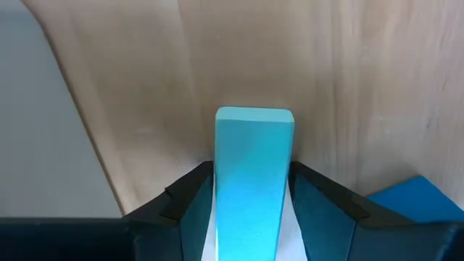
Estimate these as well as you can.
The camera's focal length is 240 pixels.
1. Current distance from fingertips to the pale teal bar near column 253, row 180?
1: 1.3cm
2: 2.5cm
1: 1.3cm
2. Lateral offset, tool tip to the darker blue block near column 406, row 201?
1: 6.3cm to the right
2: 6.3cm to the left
1: 6.3cm to the right
